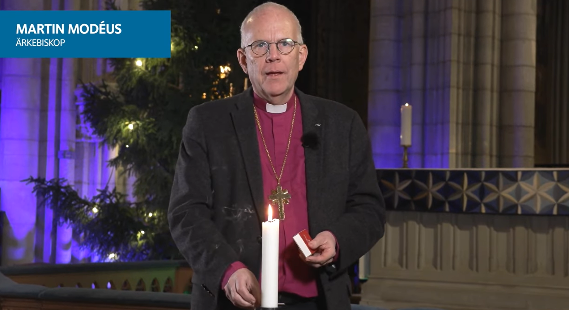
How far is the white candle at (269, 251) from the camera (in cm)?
331.2
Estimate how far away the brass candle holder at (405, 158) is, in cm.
1339.8
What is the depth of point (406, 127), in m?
13.984
